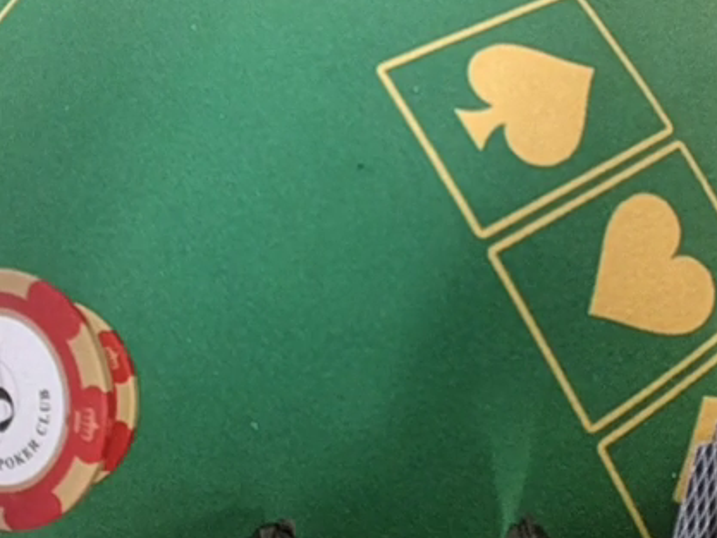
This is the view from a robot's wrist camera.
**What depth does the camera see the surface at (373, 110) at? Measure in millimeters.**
Maybe 117 millimeters.

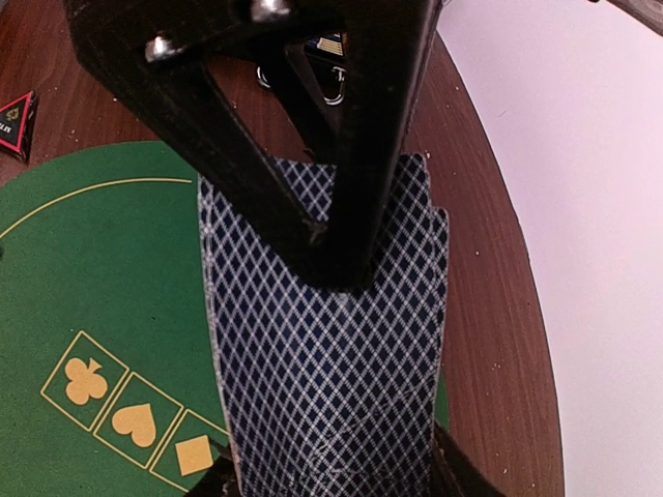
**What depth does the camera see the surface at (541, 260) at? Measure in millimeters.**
Maybe 474 millimeters.

